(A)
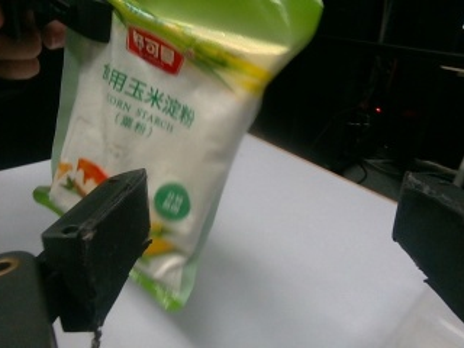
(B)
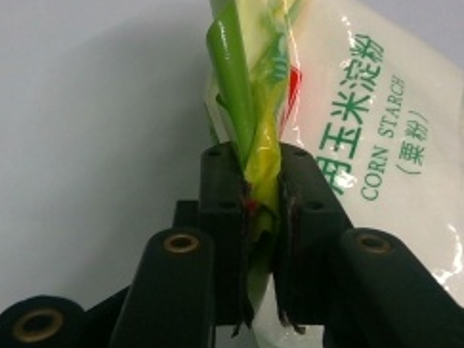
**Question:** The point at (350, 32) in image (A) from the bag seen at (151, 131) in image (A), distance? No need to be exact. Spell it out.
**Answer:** one hundred sixty-six centimetres

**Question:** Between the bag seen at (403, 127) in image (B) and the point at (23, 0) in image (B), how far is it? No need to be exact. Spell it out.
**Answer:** nineteen centimetres

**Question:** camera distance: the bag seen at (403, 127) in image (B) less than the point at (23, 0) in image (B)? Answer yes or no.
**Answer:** yes

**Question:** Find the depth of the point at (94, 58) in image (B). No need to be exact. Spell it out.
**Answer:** nineteen centimetres

